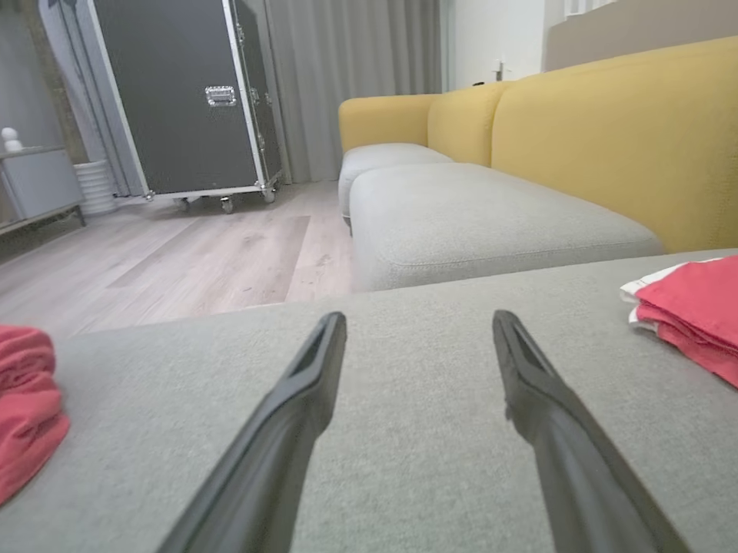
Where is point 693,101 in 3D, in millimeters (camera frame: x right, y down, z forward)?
(590, -323, 614)

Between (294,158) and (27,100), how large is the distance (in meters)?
1.796

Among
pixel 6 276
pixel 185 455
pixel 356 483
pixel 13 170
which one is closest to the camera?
pixel 356 483

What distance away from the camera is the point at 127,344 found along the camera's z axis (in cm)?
38.6

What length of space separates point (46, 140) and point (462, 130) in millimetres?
2839

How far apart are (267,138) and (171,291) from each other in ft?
5.536

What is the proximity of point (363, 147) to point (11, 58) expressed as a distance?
2279 millimetres

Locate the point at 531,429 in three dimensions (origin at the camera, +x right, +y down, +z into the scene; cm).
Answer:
(3.5, 3.3, 7.6)

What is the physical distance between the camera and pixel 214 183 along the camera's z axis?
2.517 m

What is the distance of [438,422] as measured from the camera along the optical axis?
0.745 ft

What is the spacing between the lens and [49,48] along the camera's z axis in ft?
8.518

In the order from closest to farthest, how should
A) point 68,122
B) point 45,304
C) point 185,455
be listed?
point 185,455
point 45,304
point 68,122

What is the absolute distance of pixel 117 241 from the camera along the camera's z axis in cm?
219.9

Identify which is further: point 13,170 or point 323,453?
point 13,170

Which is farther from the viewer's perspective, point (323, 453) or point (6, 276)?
point (6, 276)

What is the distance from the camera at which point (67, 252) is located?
207.9cm

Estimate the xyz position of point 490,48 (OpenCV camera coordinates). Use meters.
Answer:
(0.737, -1.393, 2.255)

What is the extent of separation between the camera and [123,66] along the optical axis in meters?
2.234

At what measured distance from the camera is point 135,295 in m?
1.476

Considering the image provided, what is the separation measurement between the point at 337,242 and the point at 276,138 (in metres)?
1.802

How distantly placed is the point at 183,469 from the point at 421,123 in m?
2.785

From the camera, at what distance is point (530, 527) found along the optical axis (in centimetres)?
16.3
